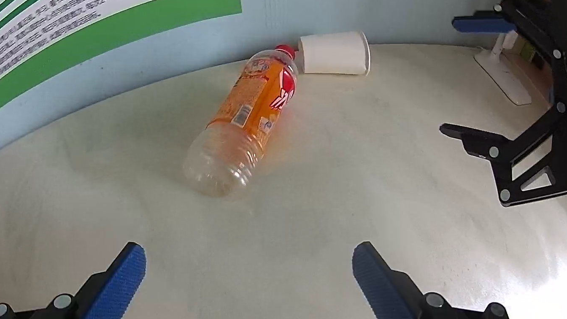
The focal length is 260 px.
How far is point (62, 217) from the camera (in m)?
0.260
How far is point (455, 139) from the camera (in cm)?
25.6
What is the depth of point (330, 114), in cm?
29.3
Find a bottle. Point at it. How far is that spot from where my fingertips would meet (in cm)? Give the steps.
Where the fingertips would meet: at (249, 248), depth ≈ 13.1 cm
Bottle: at (221, 162), depth ≈ 21.6 cm
Ahead = object depth − fingertip depth = 21.6 − 13.1 = 8.5 cm
Right of the fingertips ≈ -2.4 cm
Down from the fingertips ≈ -5.0 cm
Straight-line distance = √(ahead² + right² + down²) = √(8.5² + (-2.4)² + (-5.0)²) = 10.1 cm
